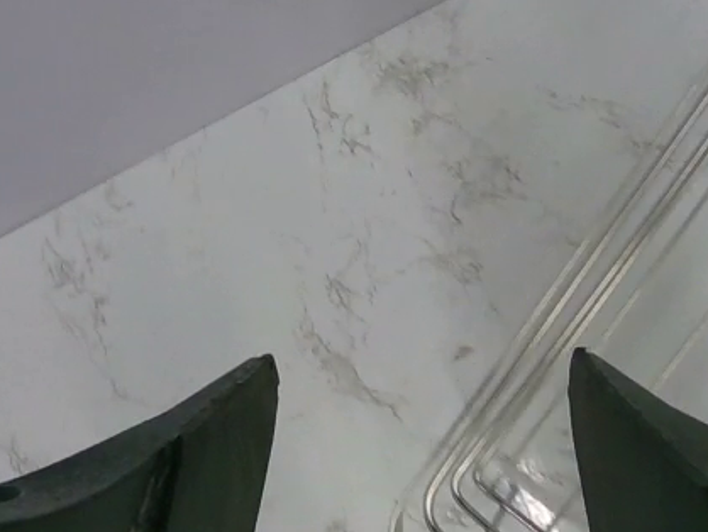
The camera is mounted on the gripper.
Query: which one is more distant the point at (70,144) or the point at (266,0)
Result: the point at (70,144)
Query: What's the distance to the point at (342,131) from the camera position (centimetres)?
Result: 35.8 centimeters
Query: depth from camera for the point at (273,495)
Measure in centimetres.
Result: 35.3 centimeters
